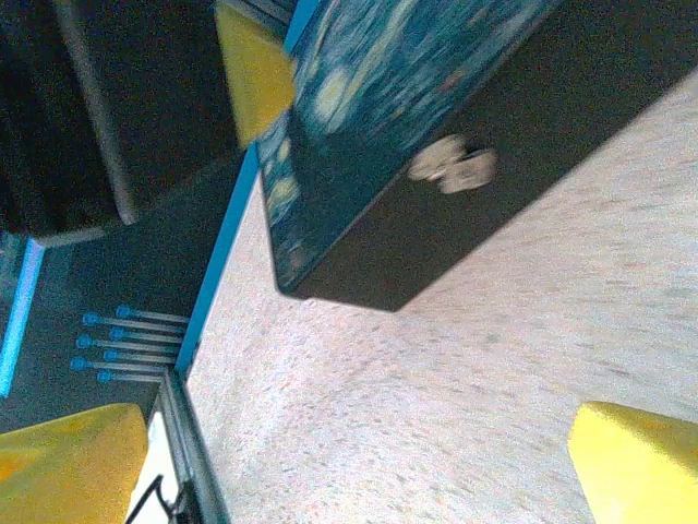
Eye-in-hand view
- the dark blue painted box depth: 16 cm
